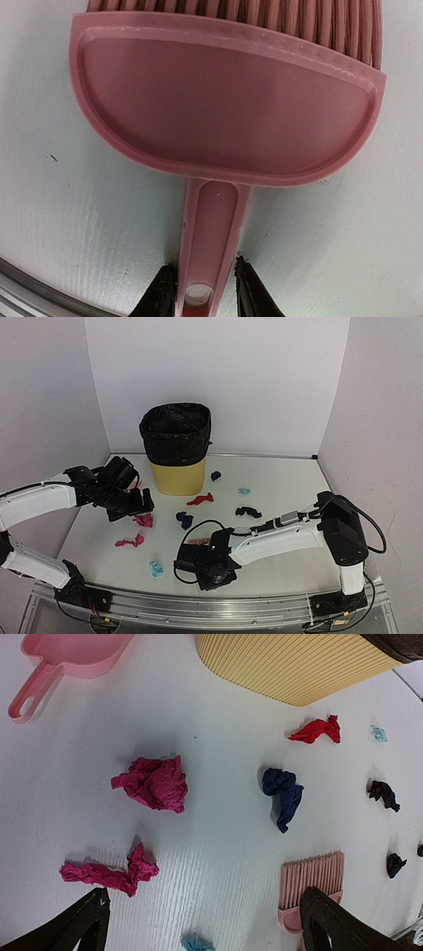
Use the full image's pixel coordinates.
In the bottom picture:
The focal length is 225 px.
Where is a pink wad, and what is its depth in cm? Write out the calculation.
Location: (152, 782)
Edges: (112, 787), (186, 783)
Span in pixels = sqrt((186 - 112)**2 + (787 - 783)**2) = 74 px
Physical span ~ 7.3 cm
Depth = focal length * physical span / span in pixels = 225 * 7.3 / 74 = 22.2 cm
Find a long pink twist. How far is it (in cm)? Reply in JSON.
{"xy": [109, 872], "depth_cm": 20.4}
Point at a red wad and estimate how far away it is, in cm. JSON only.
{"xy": [318, 730], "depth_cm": 27.9}
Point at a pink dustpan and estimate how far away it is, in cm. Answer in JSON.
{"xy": [73, 650], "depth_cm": 21.2}
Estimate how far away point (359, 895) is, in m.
0.305
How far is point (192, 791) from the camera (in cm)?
24.1
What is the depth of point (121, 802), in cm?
22.1
